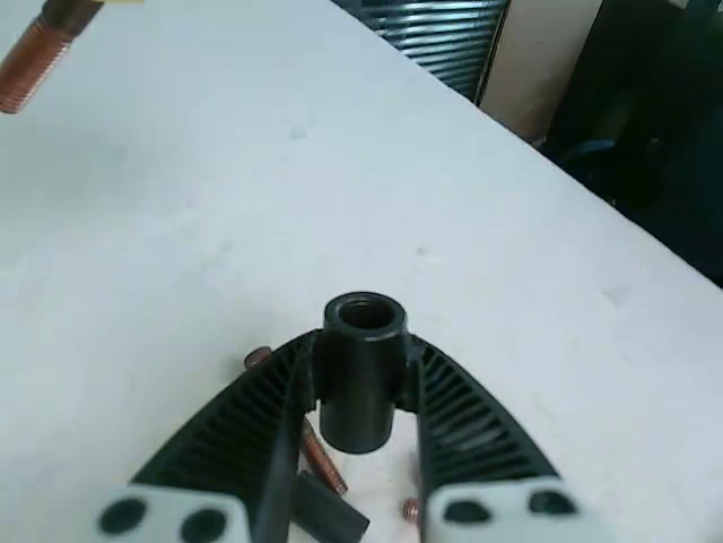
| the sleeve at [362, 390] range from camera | 12 cm |
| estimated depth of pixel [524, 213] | 40 cm |
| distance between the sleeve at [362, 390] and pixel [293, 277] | 18 cm |
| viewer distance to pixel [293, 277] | 29 cm |
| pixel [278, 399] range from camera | 10 cm |
